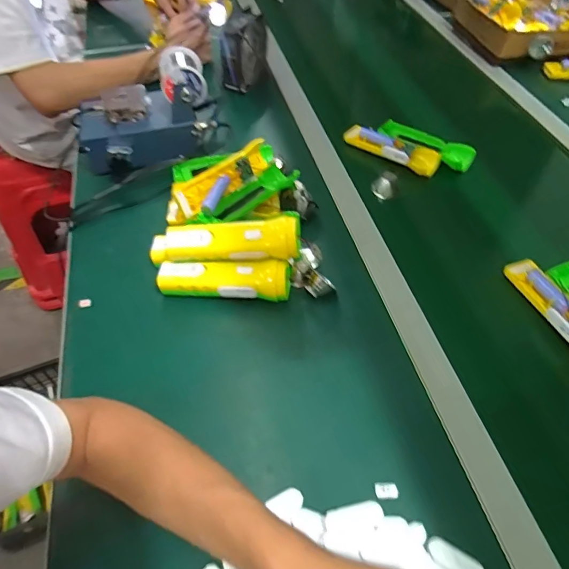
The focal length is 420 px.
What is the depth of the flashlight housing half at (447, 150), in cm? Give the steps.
Edges: (377, 130), (473, 161)
Real size ~ 17.5 cm
Apparent size = sqrt((473 - 377)**2 + (161 - 130)**2) = 101 px
Depth = focal length * real size / apparent size = 420 * 17.5 / 101 = 72.8 cm
